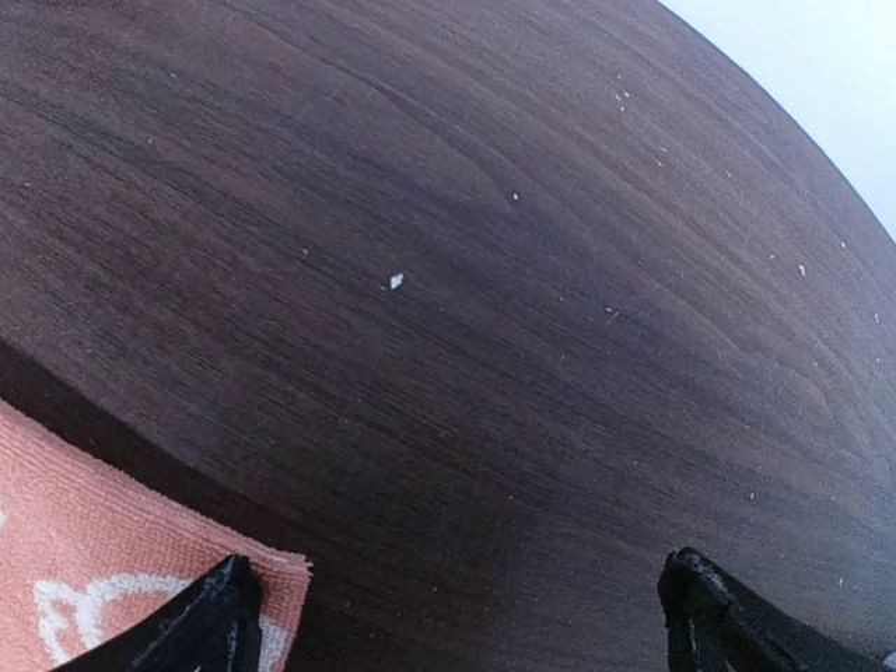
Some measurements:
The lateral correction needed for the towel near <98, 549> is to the left.
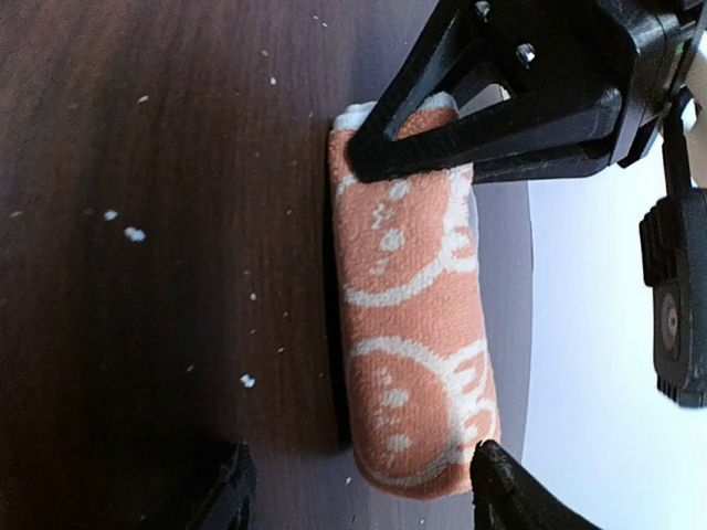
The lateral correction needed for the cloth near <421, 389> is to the right.
